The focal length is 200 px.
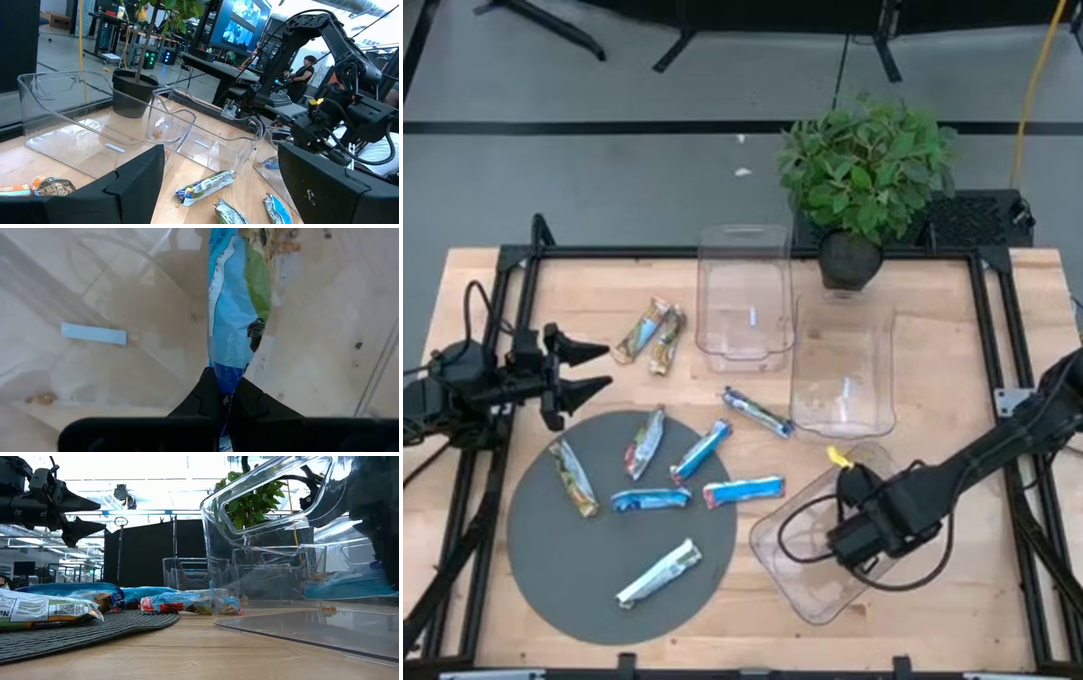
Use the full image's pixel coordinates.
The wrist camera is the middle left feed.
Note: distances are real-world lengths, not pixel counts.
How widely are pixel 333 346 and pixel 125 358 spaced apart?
150mm

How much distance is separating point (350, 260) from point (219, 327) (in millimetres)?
115

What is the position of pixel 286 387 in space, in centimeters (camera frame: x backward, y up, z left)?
(-15.7, -3.6, -6.7)

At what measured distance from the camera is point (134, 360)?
0.133 metres

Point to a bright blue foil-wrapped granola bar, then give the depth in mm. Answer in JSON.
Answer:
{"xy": [237, 309], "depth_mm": 72}

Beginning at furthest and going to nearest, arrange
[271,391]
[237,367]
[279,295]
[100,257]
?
1. [271,391]
2. [279,295]
3. [100,257]
4. [237,367]

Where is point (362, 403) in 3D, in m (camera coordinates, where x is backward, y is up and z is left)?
(-0.174, -0.055, -0.142)

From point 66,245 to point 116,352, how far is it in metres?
0.065

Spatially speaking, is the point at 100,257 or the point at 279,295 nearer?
the point at 100,257

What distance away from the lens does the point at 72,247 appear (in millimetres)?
107

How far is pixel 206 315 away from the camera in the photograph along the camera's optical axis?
0.421 feet

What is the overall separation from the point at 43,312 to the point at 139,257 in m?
0.064

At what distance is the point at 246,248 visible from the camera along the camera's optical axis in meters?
0.070

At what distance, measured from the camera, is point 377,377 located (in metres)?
0.165

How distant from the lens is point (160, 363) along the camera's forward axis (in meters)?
0.136

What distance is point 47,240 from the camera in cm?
10.5

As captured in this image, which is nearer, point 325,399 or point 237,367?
point 237,367

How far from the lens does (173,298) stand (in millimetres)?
123
